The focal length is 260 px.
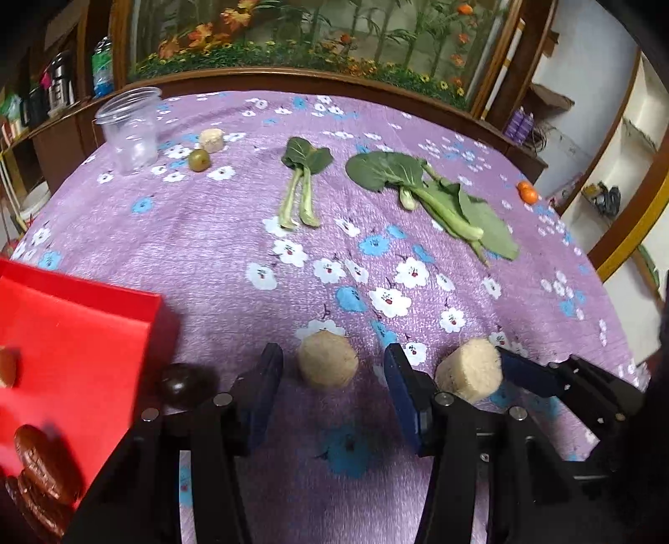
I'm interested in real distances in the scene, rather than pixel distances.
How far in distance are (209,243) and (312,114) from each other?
0.325 meters

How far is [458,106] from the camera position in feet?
3.279

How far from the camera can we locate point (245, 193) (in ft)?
0.657

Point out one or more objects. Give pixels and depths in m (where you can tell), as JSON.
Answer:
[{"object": "dark plum", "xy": [182, 379], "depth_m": 0.092}, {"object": "clear plastic cup", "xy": [128, 130]}, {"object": "pale round chunk", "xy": [328, 360], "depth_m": 0.117}, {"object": "red tray", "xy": [84, 335]}, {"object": "orange", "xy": [527, 193], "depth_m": 0.355}, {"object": "small green fruit", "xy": [199, 159], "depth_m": 0.202}]

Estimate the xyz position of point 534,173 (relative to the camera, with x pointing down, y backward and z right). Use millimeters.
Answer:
(-681, -1132, 1252)

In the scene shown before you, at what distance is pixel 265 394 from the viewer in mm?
83

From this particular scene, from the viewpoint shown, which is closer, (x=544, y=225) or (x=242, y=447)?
(x=242, y=447)

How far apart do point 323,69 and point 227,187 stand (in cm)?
106.4

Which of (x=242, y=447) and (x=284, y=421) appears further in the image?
(x=284, y=421)

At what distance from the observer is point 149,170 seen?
0.200 metres

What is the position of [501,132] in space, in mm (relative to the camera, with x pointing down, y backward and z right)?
(-868, -1067, 971)

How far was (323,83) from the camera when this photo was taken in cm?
85.6

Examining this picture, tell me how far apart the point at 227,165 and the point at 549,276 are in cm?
39.4

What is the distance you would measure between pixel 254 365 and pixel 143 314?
0.067 metres

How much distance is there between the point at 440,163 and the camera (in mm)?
344

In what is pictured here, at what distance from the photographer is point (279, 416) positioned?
111mm

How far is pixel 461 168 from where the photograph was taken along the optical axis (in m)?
0.359

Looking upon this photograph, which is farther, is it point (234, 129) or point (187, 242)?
point (234, 129)
